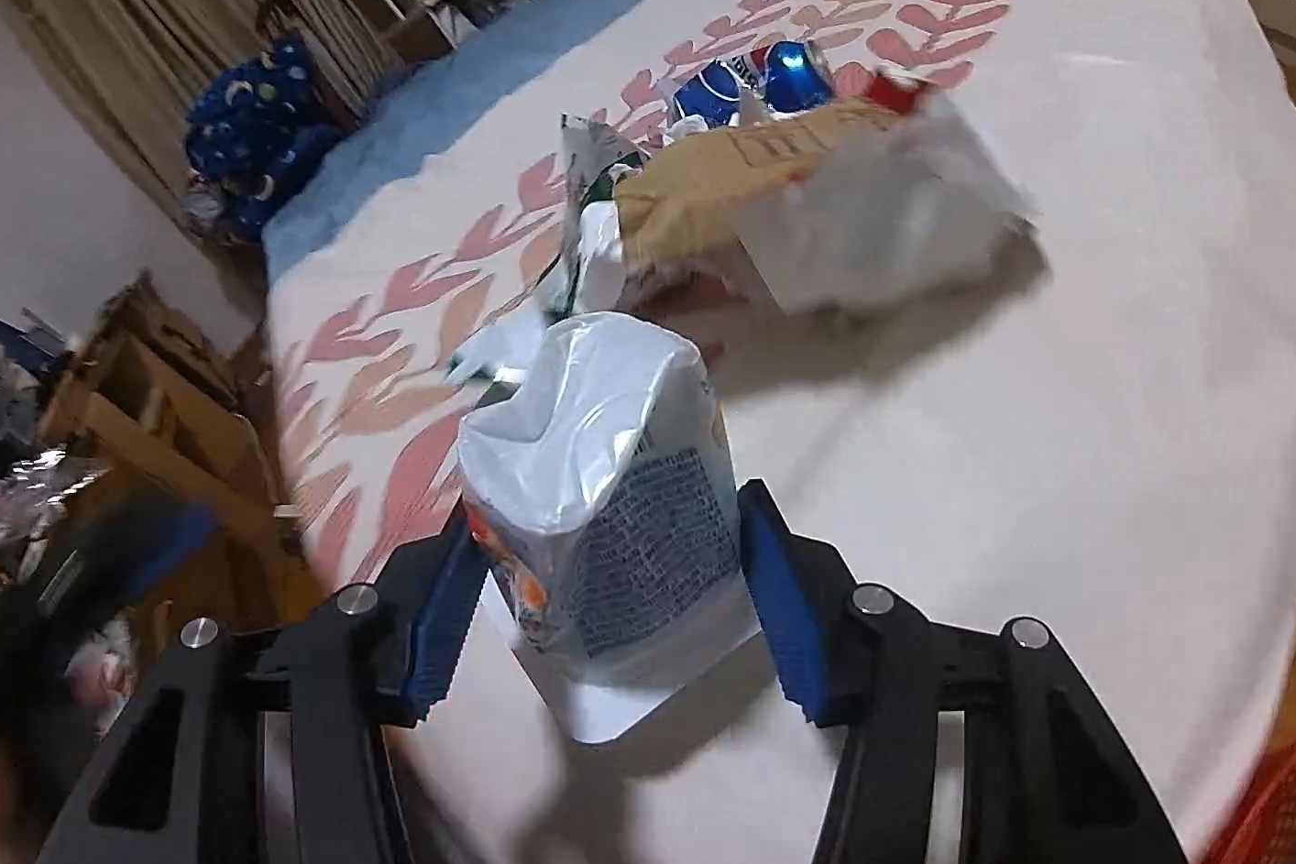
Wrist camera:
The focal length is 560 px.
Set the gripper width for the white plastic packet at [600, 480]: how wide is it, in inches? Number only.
1.8
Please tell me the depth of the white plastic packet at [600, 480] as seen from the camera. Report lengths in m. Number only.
0.079
